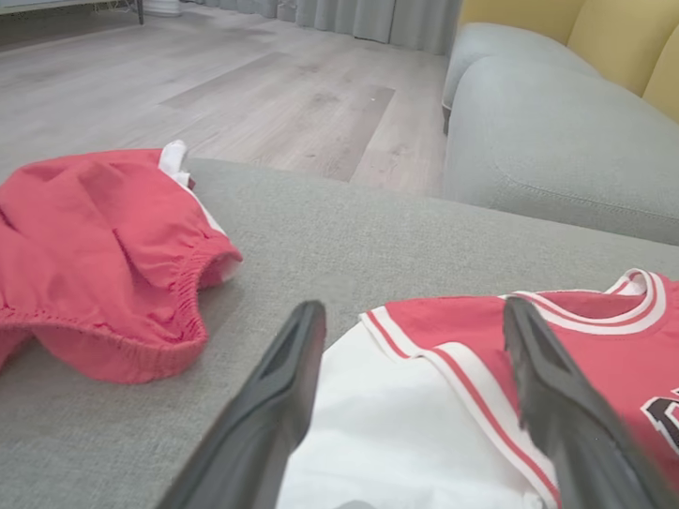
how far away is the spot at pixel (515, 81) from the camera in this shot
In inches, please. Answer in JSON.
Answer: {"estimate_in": 43.9}
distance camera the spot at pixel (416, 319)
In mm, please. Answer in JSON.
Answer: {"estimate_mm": 256}
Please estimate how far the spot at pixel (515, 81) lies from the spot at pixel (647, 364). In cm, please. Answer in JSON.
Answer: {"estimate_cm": 105.8}
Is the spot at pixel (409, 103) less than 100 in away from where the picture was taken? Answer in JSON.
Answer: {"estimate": true}
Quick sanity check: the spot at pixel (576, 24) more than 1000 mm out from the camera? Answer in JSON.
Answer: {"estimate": true}
